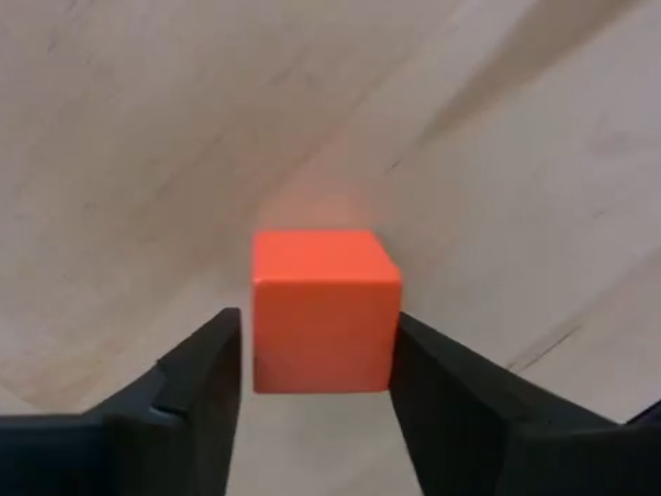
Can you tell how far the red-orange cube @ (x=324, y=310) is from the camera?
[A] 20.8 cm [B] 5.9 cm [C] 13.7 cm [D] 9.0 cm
D

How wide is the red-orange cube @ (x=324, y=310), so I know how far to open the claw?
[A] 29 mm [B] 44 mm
A

